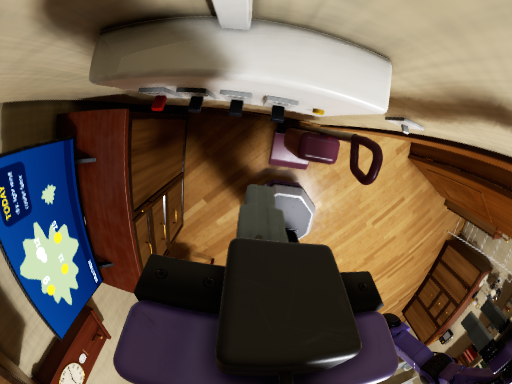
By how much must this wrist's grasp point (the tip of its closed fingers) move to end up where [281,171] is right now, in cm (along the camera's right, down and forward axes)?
(19.8, -16.7, 139.1)

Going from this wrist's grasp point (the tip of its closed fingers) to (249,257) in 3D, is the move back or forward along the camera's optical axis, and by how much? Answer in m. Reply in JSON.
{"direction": "back", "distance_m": 0.109}

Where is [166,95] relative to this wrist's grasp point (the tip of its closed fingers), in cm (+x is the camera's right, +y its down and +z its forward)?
(-12.1, -13.6, 6.9)

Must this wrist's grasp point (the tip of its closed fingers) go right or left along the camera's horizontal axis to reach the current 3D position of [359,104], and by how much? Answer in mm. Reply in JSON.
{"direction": "right", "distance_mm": 90}

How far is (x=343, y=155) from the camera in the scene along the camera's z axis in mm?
1515

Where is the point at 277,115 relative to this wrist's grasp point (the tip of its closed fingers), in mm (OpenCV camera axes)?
(25, -100, 71)

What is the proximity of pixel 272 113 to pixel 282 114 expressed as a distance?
0.041 ft

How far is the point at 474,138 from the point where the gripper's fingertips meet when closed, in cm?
46.5

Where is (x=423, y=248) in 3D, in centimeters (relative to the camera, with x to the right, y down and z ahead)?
(223.9, 75.5, 192.8)

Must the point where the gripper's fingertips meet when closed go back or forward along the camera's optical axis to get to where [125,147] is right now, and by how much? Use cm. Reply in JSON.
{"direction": "forward", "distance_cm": 45.0}

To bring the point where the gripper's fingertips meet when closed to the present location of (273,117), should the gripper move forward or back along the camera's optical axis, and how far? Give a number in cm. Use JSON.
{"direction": "forward", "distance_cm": 7.0}

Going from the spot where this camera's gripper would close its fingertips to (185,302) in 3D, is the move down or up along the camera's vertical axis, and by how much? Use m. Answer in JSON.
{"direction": "down", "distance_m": 0.029}

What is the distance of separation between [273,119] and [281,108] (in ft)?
0.064

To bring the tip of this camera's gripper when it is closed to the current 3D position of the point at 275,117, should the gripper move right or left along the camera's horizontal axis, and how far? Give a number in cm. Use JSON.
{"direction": "right", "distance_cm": 2.2}

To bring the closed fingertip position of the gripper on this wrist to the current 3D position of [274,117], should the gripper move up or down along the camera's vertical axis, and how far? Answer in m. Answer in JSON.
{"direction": "up", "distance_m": 0.096}

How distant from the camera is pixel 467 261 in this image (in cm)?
142.7

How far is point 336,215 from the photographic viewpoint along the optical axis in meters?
1.695

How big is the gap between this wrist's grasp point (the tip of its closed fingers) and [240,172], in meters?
1.400

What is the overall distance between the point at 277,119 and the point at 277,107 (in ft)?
0.058

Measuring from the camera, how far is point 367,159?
5.013 ft
